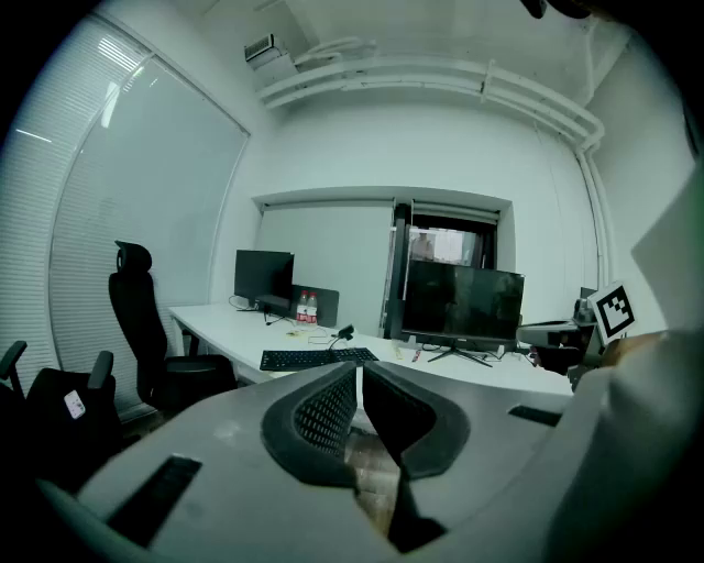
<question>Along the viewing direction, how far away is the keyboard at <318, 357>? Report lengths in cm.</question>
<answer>In this image, the depth of the keyboard at <318, 357> is roughly 57.1 centimetres.</answer>
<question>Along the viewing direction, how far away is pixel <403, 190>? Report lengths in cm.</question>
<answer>In this image, the depth of pixel <403, 190> is roughly 105.0 centimetres.</answer>
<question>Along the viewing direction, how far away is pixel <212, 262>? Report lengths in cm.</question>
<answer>In this image, the depth of pixel <212, 262> is roughly 108.7 centimetres.</answer>
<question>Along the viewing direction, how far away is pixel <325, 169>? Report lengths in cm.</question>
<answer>In this image, the depth of pixel <325, 169> is roughly 115.9 centimetres.</answer>
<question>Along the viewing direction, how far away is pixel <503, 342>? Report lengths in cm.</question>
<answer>In this image, the depth of pixel <503, 342> is roughly 64.6 centimetres.</answer>
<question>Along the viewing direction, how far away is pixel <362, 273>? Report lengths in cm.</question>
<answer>In this image, the depth of pixel <362, 273> is roughly 119.7 centimetres.</answer>
